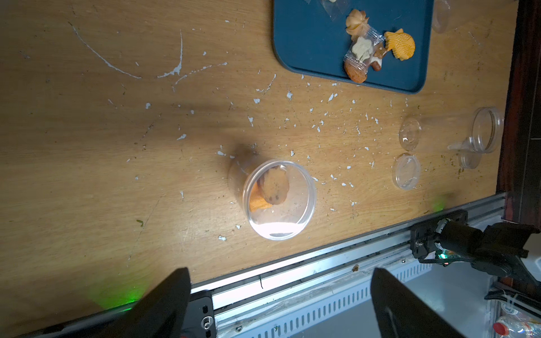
What move in the gripper's own frame would carry the fingertips to the dark blue rectangular tray @ [312, 41]?

right by 5.2 centimetres, then up by 12.1 centimetres, then forward by 26.5 centimetres

